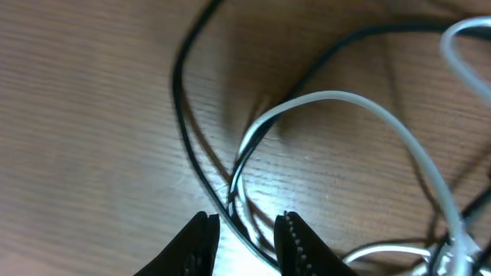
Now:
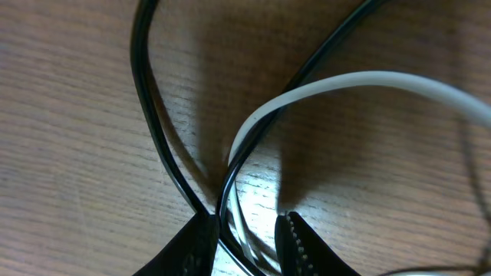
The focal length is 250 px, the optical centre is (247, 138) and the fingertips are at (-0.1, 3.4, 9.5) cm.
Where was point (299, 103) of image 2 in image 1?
[289, 114]
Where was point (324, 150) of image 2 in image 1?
[307, 148]
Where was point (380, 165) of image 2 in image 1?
[348, 158]
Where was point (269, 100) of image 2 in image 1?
[267, 112]
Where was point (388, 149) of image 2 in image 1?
[353, 147]
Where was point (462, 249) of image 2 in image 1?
[414, 224]
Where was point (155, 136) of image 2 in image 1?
[184, 139]
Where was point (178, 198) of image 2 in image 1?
[197, 188]
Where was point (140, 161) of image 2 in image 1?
[171, 158]
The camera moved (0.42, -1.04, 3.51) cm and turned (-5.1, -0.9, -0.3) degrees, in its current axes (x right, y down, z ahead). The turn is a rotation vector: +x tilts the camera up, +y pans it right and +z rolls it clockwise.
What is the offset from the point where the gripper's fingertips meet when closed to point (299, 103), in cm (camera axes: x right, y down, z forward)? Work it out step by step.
Same point in image 1: (289, 114)
Lens distortion: small, but there's too little parallax to triangulate reliably
Depth by eye ≈ 8.7 cm
Right of the camera = (x - centre x) × depth / focal length = (299 - 247) × 8.7 / 250 = 1.8 cm
Down from the camera = (y - centre y) × depth / focal length = (103 - 138) × 8.7 / 250 = -1.2 cm
Offset = (right, down, depth) - fingertips = (1.8, -1.2, 8.7) - (-0.1, 3.4, 9.5) = (1.9, -4.6, -0.8) cm
Would closing now pinch that exact spot? no
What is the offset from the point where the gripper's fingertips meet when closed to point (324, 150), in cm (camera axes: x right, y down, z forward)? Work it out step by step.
Same point in image 1: (307, 148)
Lens distortion: small
Corrected for the turn = (307, 148) rotated by (5.1, 0.9, 0.3) degrees = (311, 126)
Parallax in y = 126 - 150 = -24 px
Pixels from centre = 126 - 138 = -12 px
Depth = (focal length × move down - pixels from centre × move ahead) / parallax = (250 × (-1.04) - (-12) × 3.51) / (-24) = (-260 - (-42.12)) / (-24) = -217.88 / (-24) = 9.1 cm
Right of the camera = (x - centre x) × depth / focal length = (324 - 247) × 9.1 / 250 = 2.8 cm
Down from the camera = (y - centre y) × depth / focal length = (150 - 138) × 9.1 / 250 = 0.4 cm
Offset = (right, down, depth) - fingertips = (2.8, 0.4, 9.1) - (-0.1, 3.4, 9.5) = (2.9, -3.0, -0.4) cm
Would closing now pinch that exact spot? no
